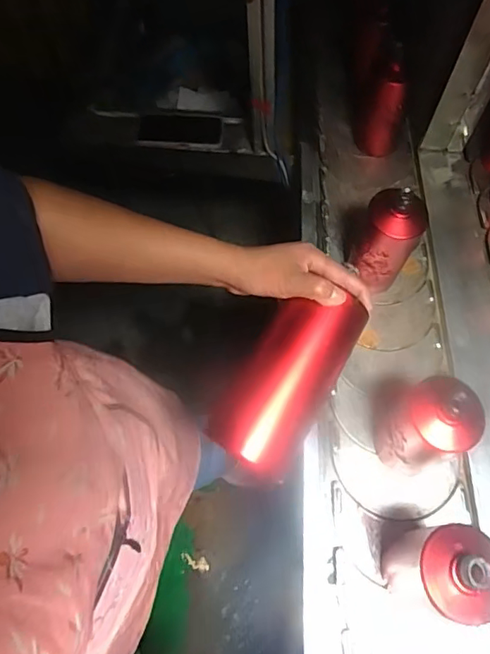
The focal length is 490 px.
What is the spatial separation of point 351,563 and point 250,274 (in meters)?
0.404

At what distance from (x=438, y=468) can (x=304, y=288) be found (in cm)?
39.3

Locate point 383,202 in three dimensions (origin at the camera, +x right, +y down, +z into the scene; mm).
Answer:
(188, -170, 643)

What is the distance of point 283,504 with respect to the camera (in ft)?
4.333

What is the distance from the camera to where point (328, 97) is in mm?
1012

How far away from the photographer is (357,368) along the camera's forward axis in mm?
747

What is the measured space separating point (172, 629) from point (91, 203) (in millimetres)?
1141

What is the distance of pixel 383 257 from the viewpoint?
0.674m

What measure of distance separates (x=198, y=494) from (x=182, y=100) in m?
0.981

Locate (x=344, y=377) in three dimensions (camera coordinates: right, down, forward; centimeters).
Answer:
(14.8, 7.0, 73.5)

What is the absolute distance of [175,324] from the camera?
1.598m

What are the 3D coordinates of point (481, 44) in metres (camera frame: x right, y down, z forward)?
(0.354, -0.423, 0.662)

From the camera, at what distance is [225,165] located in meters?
0.992

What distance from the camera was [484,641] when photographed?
61.7cm

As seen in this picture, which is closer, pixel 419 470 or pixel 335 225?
pixel 419 470

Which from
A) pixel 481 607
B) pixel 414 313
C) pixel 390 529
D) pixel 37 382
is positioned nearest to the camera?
pixel 37 382

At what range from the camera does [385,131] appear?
2.775ft

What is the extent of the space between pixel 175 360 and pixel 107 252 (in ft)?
3.536

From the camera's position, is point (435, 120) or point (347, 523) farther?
point (435, 120)

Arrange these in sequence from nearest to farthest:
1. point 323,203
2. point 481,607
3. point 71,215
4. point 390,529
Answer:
point 71,215 < point 481,607 < point 390,529 < point 323,203

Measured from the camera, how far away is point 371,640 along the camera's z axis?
62.8 cm

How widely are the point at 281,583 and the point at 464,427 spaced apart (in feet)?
2.941

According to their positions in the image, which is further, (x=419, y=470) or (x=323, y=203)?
(x=323, y=203)
